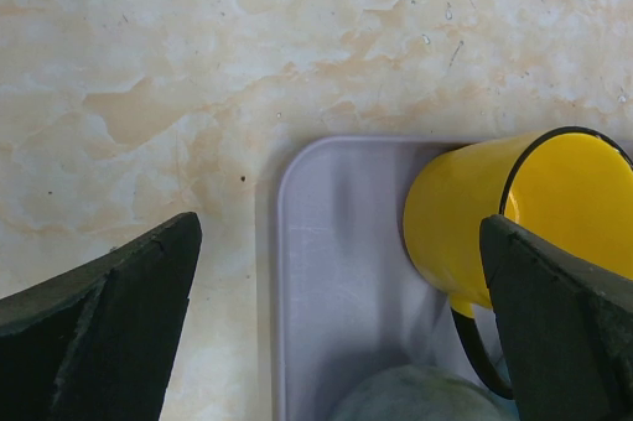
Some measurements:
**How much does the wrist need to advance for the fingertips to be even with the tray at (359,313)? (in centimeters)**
2.2cm

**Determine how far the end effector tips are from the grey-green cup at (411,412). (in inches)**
3.8in

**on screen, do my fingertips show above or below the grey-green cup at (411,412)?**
Above

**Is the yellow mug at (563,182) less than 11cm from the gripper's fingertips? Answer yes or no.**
No

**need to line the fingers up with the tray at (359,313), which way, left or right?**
Right

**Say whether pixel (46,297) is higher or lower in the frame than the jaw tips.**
Lower

